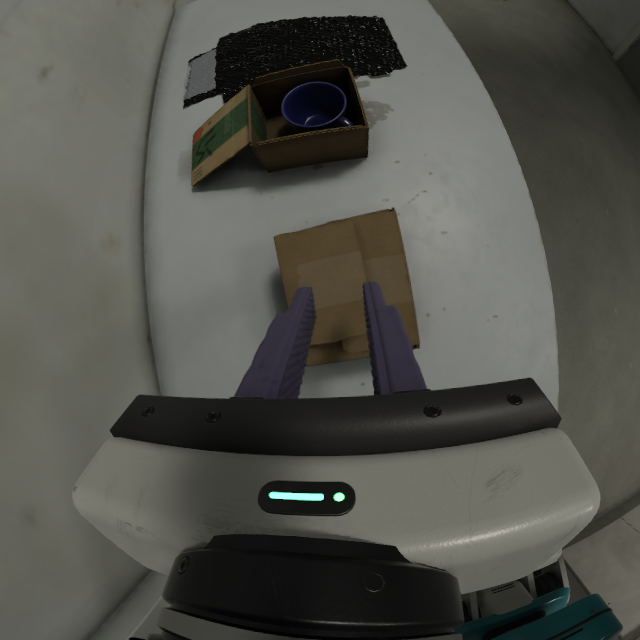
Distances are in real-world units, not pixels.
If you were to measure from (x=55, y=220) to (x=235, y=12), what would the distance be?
0.611 metres

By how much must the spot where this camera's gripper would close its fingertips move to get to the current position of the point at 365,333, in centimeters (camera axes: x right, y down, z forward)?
(2.9, 2.7, 7.0)

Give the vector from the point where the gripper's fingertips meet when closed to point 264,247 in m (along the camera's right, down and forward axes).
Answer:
(-0.087, -0.082, 0.173)

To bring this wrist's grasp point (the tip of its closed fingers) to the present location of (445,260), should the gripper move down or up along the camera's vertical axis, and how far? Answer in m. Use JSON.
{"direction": "up", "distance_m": 0.062}

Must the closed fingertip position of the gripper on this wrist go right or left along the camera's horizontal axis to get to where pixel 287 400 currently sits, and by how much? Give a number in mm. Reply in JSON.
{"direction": "left", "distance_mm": 22}

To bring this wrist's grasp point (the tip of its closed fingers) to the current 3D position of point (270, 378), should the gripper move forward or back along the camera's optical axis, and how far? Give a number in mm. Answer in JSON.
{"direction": "back", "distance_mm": 99}

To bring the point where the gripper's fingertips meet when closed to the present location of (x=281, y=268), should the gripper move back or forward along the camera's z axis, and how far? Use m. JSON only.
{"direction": "forward", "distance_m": 0.078}

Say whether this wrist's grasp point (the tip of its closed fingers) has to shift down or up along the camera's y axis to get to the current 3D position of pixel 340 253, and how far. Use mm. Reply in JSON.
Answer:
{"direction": "up", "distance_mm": 50}

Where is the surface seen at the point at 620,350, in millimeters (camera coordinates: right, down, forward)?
(1404, 143, 871)

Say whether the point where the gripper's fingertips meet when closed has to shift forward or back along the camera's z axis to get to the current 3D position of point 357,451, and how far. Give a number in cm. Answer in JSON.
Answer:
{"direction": "back", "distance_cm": 14.6}

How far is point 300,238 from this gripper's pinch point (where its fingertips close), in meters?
0.106

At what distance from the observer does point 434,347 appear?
0.354 meters

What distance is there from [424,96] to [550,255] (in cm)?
96.7

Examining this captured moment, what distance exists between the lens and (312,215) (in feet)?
1.221

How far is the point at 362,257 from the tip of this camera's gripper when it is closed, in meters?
0.090

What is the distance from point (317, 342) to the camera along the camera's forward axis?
282mm

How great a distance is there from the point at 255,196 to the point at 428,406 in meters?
0.385

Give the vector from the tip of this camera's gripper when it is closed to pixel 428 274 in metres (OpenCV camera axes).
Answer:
(0.123, -0.043, 0.147)

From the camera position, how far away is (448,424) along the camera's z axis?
63 millimetres

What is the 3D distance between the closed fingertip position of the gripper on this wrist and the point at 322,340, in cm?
8.2
